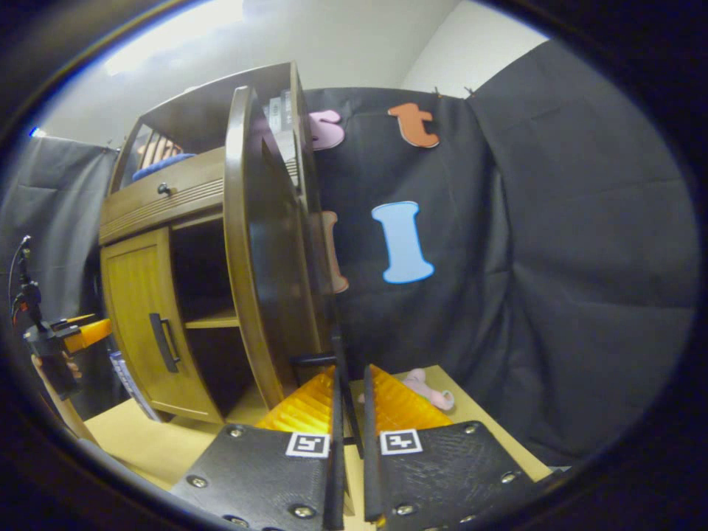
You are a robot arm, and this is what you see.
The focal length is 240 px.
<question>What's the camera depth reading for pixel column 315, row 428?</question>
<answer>2.7 inches</answer>
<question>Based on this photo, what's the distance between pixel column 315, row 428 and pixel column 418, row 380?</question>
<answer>23.2 inches</answer>
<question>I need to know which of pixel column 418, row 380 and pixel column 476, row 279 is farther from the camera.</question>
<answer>pixel column 476, row 279</answer>
